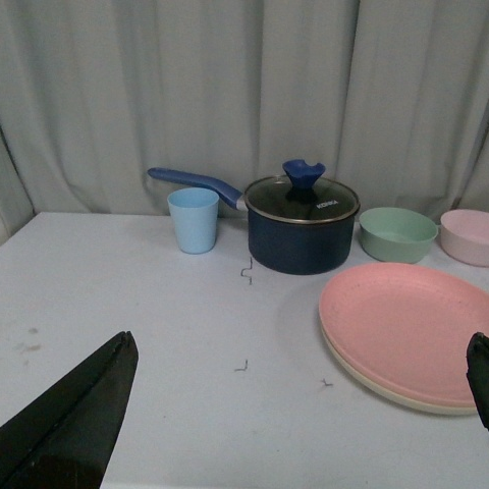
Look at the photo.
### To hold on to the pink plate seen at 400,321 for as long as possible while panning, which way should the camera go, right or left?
right

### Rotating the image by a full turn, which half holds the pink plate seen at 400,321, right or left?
right

